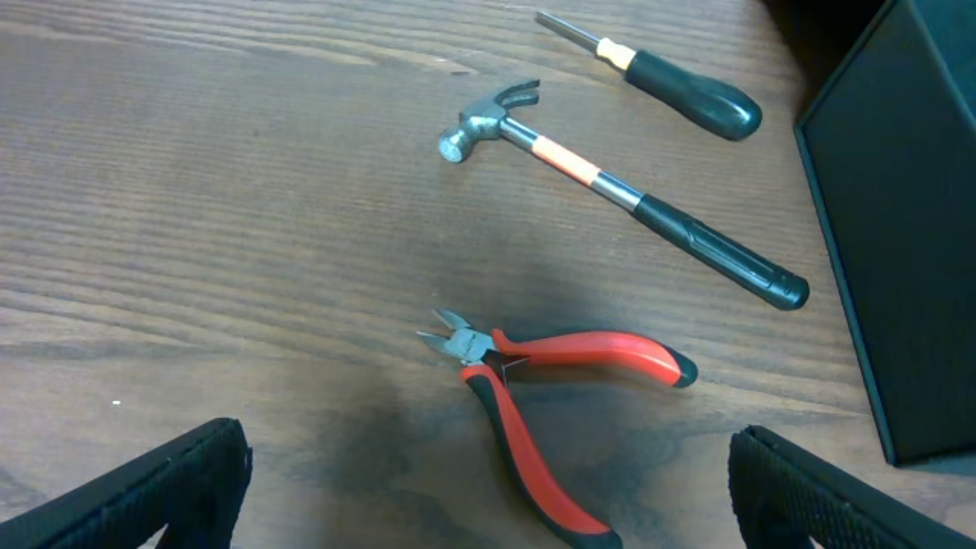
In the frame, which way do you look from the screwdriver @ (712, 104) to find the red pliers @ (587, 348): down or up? down
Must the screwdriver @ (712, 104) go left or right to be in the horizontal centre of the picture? left
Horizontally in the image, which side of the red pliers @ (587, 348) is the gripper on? left
